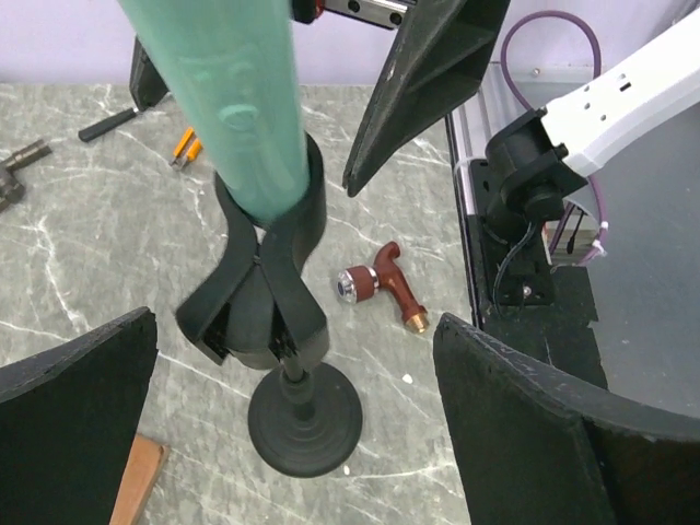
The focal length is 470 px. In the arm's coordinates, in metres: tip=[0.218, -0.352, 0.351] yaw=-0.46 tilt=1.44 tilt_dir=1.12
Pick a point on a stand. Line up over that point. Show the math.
Stand: pixel (252, 316)
Spot straight below the gripper: (297, 337)
Gap right in the image ≈ -0.016 m
Gap up in the image ≈ 0.008 m
Image right, in the arm's axes = (cos(yaw), sin(yaw)) = (cos(-0.46), sin(-0.46)) = (0.896, -0.444)
Image up, in the arm's axes = (-sin(yaw), cos(yaw)) = (0.444, 0.896)
Move = gap right * image right + gap up * image up = -0.016 * (0.896, -0.444) + 0.008 * (0.444, 0.896) = (-0.011, 0.014) m
New position = tip + move = (0.218, -0.352) + (-0.011, 0.014) = (0.207, -0.338) m
Length of the move = sqrt((-0.011)^2 + 0.014^2) = 0.018 m
Lined up before the move (within 0.02 m)? 0.018 < 0.02, so yes
